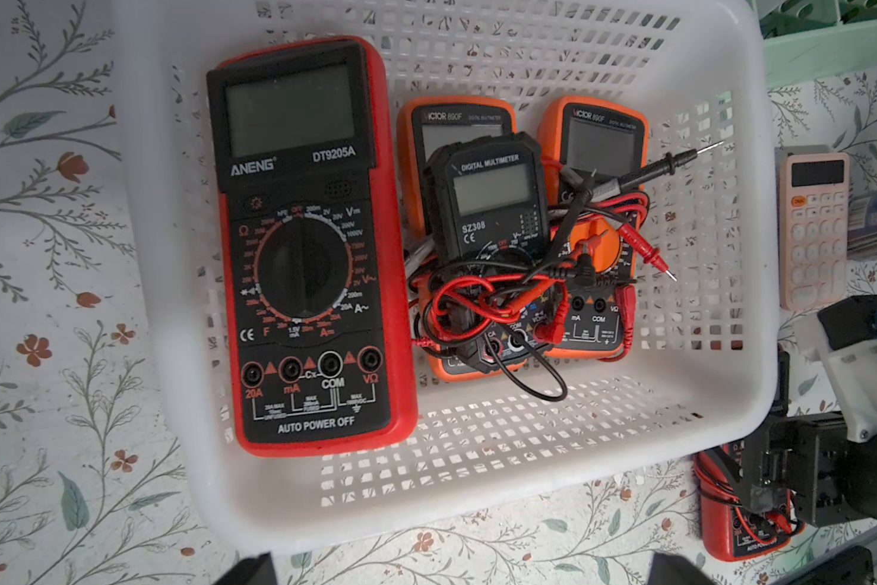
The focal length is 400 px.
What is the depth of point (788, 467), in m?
0.298
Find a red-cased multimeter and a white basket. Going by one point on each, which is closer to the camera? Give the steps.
Red-cased multimeter: at (324, 391), depth ≈ 18.2 cm
White basket: at (665, 55), depth ≈ 27.3 cm
Compare the depths: 18.2 < 27.3
Closer to the camera: red-cased multimeter
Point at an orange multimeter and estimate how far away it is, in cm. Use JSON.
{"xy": [594, 134], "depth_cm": 28.8}
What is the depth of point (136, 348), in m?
0.253
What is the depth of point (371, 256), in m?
0.183
